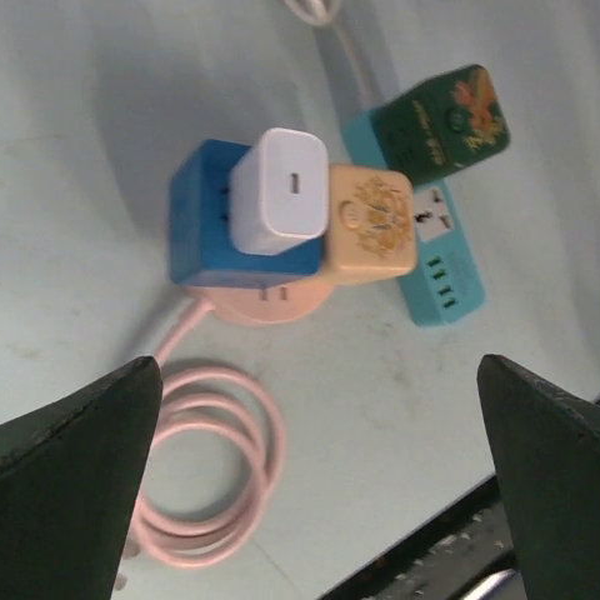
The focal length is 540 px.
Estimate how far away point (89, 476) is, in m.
0.104
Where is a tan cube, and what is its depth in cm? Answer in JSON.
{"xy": [373, 223], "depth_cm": 27.8}
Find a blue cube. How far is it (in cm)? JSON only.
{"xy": [214, 230], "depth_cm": 23.3}
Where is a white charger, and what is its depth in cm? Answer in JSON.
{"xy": [279, 190], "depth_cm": 20.4}
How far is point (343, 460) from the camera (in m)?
0.358
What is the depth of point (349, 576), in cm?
35.3
